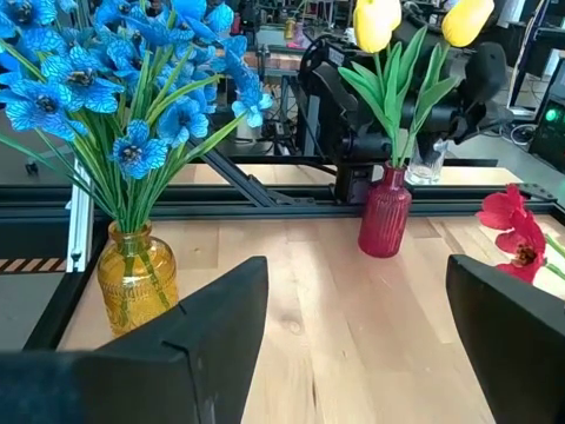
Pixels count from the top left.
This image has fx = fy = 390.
From where this photo was taken, how far away is the small amber vase at <137, 259>? I need it in cm.
The distance between the lens and the small amber vase at <137, 259> is 33 cm.

What is the maximum extent of the red vase at <387, 201>? I need it in cm.
The true length of the red vase at <387, 201>, not its pixel size, is 12 cm.

To pick up the red vase at <387, 201>, how wide is it across? I need it in cm.
The span of the red vase at <387, 201> from edge to edge is 5 cm.

Next, the distance between the red vase at <387, 201> and the small amber vase at <137, 259>. I need it in cm.
The Euclidean distance from the red vase at <387, 201> to the small amber vase at <137, 259> measures 30 cm.

